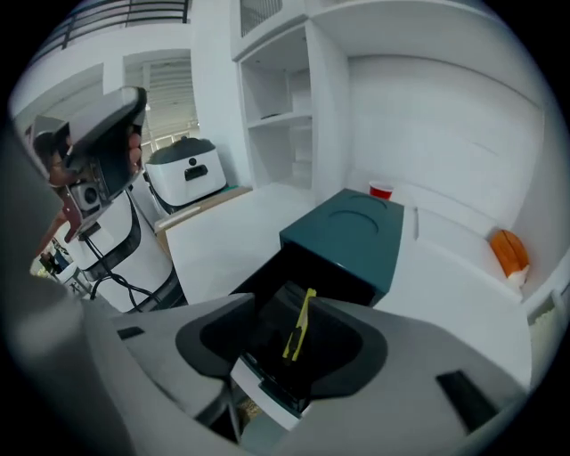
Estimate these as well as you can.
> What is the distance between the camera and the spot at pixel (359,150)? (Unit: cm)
40.5 cm
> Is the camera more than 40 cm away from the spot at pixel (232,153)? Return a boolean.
true
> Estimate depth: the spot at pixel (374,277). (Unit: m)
0.119 m
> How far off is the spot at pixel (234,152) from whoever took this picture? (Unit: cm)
94.0 cm
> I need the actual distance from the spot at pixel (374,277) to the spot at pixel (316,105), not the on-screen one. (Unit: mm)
337 mm
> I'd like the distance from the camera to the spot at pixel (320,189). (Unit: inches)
13.7 in
